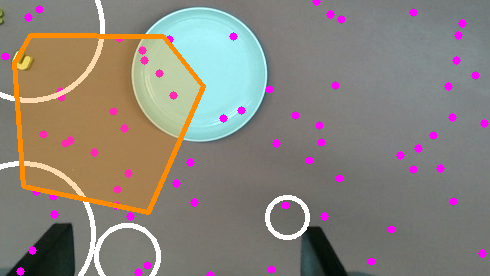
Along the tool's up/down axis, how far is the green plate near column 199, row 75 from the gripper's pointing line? 1.5 in up
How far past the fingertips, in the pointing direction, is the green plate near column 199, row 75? 17.0 in
